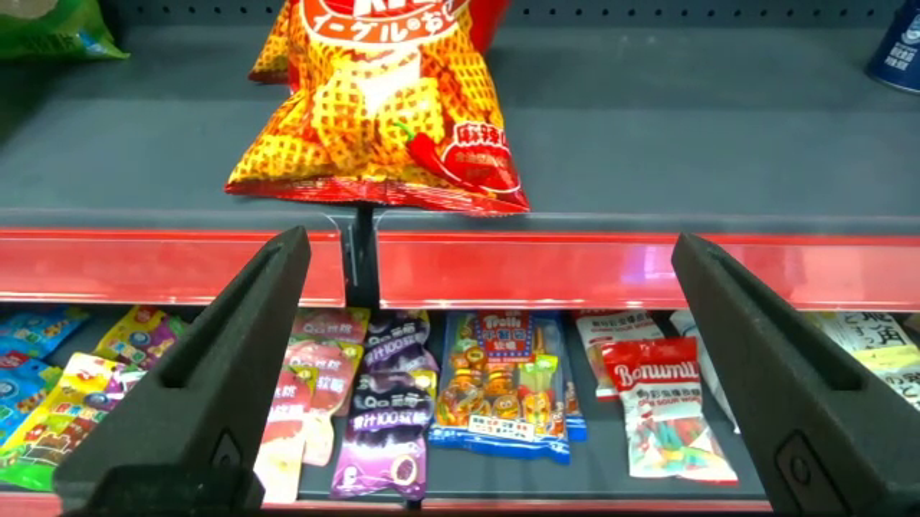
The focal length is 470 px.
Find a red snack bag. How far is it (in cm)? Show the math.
Position in the image: (653, 368)
Edges: (652, 340), (683, 477)
Size in the image = √((683 - 652)² + (477 - 340)²) = 140 px
True size ≈ 17.5 cm
Distance from the camera = focal length · true size / size in the image = 470 · 17.5 / 140 = 58.8 cm
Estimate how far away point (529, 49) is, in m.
0.407
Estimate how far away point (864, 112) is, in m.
0.329
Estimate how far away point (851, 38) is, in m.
0.429
